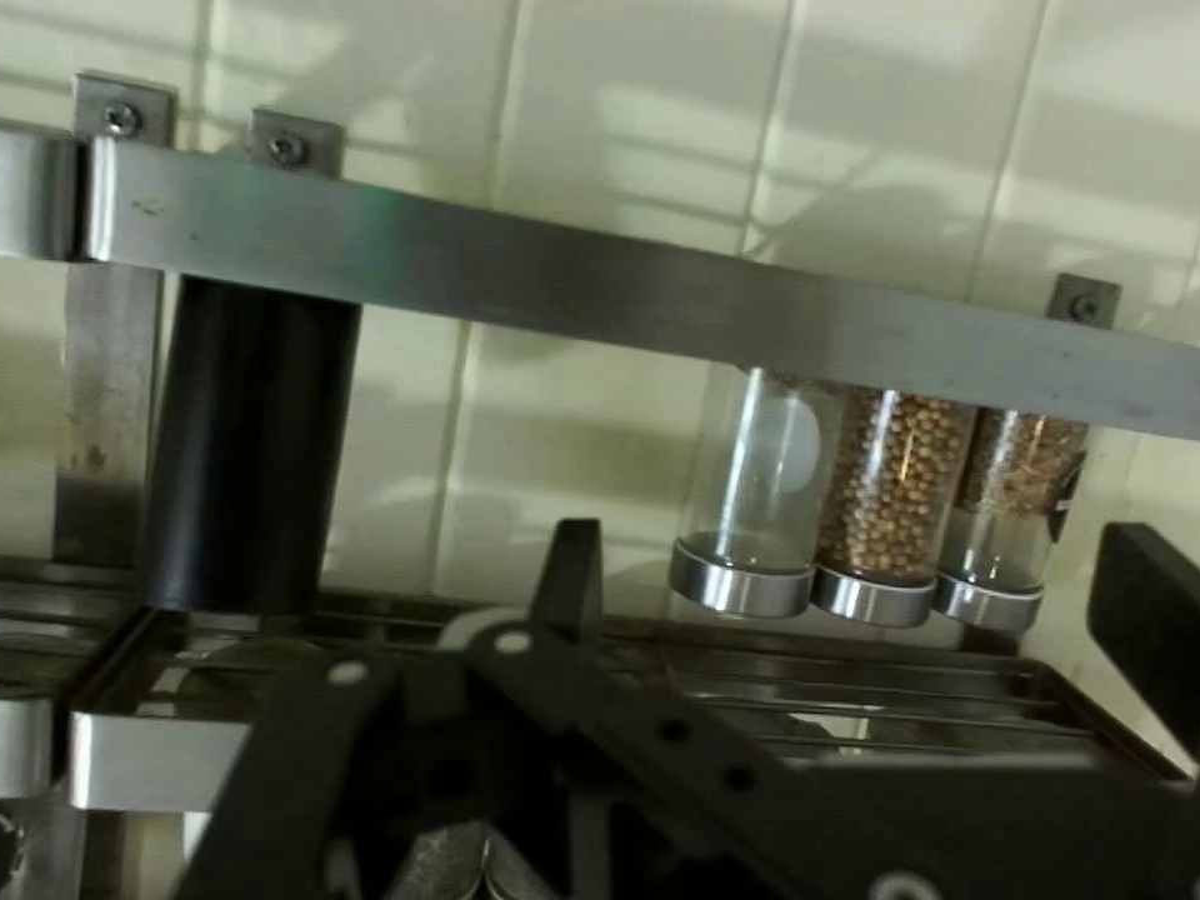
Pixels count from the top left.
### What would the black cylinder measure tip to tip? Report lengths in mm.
71 mm.

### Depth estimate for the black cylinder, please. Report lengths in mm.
203 mm.

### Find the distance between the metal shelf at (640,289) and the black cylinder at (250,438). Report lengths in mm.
93 mm.

